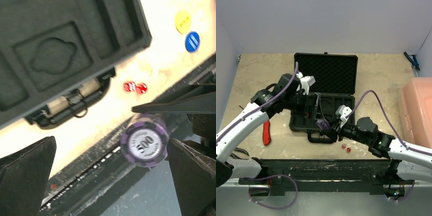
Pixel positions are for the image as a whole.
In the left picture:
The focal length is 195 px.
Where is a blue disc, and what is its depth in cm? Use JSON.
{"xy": [192, 41], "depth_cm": 46.3}
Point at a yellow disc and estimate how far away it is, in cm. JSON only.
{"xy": [182, 21], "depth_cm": 43.6}
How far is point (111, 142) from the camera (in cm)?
40.9
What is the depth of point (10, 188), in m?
0.087
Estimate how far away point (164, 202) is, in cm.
53.0
